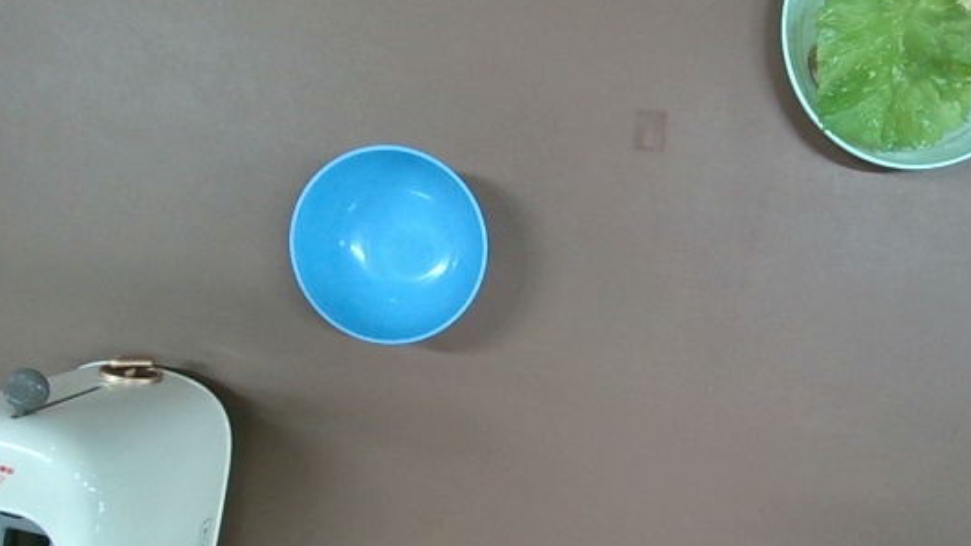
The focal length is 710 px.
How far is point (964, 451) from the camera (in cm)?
56.2
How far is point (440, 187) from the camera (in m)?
0.513
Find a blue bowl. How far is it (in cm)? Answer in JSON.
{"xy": [387, 226], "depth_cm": 52.9}
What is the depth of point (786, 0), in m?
0.494
